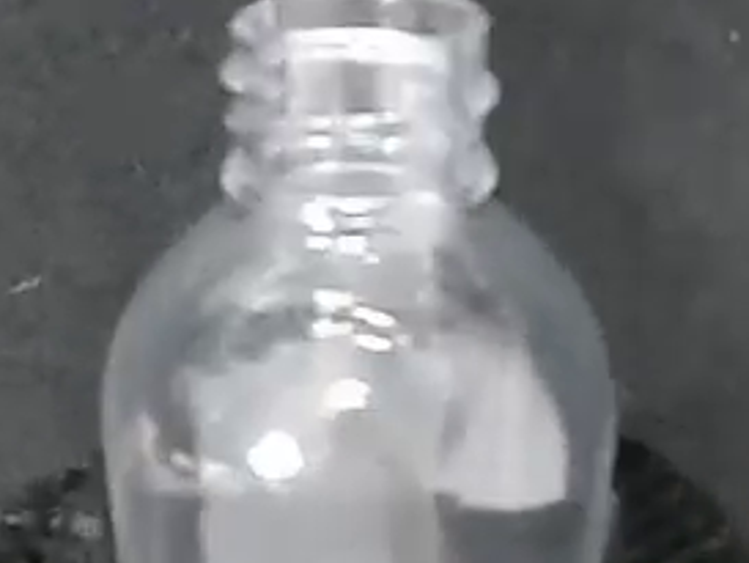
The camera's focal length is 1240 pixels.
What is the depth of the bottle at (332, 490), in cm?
11.7
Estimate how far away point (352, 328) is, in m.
0.110
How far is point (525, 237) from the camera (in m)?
0.111
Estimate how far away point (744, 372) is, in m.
0.120
